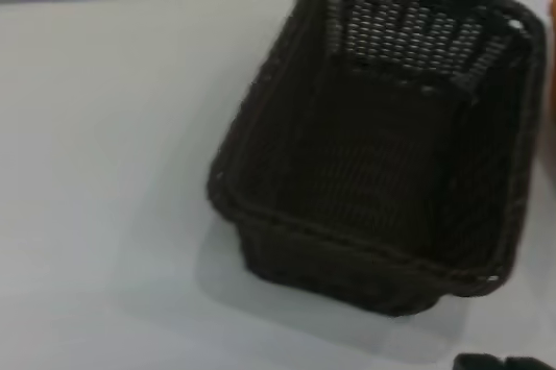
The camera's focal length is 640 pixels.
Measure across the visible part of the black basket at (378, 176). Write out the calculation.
Physical span ≈ 20.8 cm
Opposite edges: (229, 127), (530, 168)
Apparent span = √((530 - 229)² + (168 - 127)²) = 304 px
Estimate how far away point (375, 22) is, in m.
0.586
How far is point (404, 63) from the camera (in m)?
0.606
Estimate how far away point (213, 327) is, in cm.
46.7
